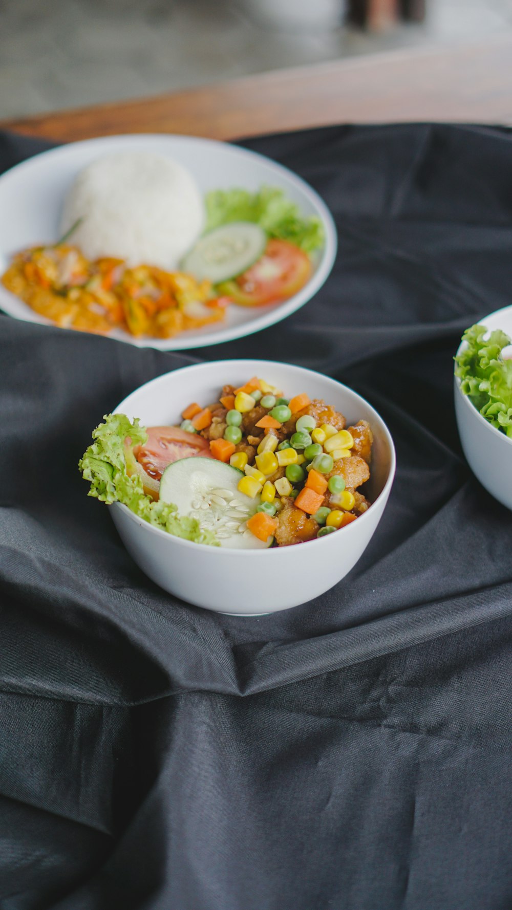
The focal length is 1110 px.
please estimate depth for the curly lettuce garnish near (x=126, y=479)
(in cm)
Approximately 52.7 cm.
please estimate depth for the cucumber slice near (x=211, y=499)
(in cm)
Approximately 54.3 cm.
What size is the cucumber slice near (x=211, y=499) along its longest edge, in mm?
Approximately 61 mm.
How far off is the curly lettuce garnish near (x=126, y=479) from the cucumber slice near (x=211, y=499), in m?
Approximately 0.044 m.
